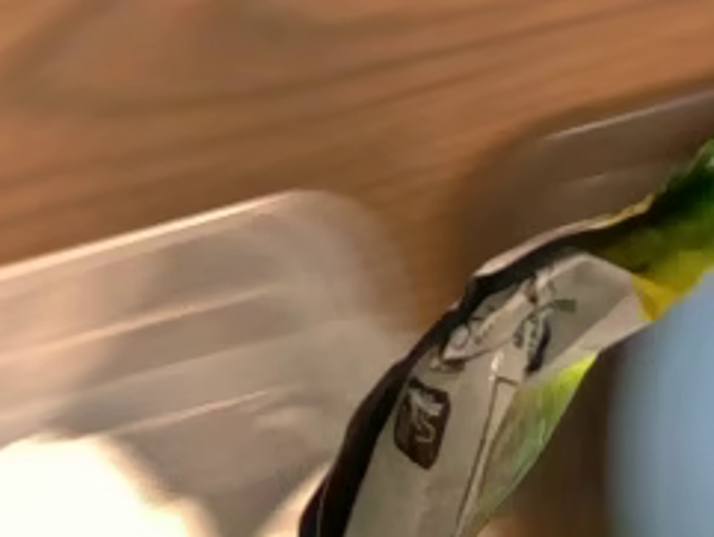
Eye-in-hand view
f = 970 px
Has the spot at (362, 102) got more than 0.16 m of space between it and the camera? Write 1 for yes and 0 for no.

1

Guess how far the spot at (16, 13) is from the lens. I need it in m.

0.36 m, roughly.

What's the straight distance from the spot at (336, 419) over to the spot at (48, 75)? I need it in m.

About 0.17 m, straight-line.

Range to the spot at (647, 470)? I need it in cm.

Roughly 26 cm.

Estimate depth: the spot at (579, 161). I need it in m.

The camera is 0.30 m from the spot at (579, 161).

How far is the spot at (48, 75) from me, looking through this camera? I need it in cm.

34 cm, roughly.

